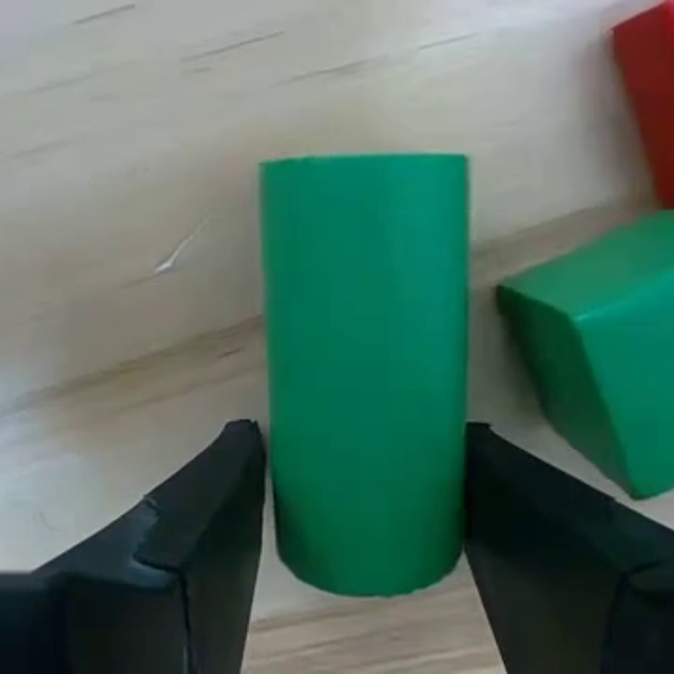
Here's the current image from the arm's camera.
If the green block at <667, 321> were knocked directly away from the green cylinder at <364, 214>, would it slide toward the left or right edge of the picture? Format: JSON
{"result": "right"}

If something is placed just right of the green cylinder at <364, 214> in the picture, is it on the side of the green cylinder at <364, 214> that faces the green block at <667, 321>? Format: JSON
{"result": "yes"}

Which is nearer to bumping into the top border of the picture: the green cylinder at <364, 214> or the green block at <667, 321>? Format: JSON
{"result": "the green cylinder"}

